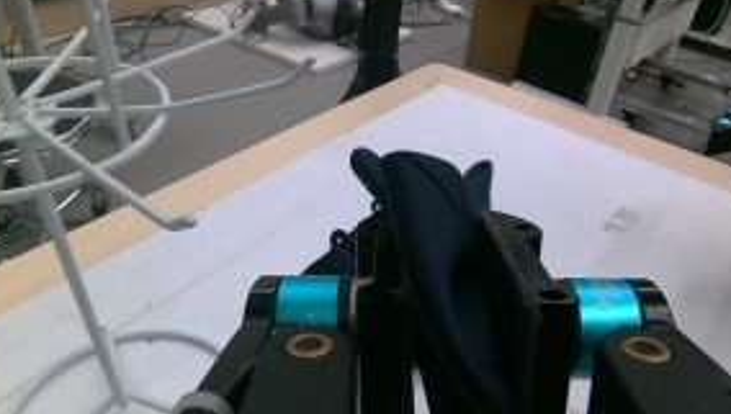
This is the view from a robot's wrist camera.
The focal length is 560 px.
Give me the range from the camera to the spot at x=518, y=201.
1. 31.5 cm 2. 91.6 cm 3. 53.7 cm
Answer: 3
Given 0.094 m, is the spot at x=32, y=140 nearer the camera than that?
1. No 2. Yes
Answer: 1
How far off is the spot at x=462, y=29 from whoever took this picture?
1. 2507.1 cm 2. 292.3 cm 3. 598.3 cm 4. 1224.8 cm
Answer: 2
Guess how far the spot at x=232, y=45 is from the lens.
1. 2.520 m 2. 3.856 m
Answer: 1
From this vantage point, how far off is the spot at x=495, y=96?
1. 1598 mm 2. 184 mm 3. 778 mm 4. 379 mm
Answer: 3
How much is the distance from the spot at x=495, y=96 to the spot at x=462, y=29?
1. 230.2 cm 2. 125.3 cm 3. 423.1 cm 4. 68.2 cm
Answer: 1
